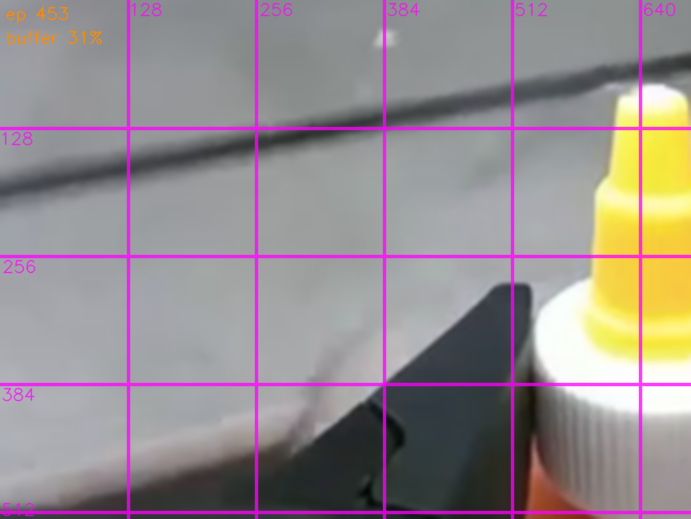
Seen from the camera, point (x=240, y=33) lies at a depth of 2.05 m.
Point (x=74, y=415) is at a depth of 1.38 m.
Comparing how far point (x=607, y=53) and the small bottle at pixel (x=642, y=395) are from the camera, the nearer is the small bottle at pixel (x=642, y=395).
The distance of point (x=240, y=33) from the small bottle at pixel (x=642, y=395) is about 2.05 m.
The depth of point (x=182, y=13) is 2.12 m.
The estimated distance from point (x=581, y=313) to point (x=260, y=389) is 1.31 m.
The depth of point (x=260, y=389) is 1.38 m.
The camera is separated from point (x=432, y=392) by 0.08 m.
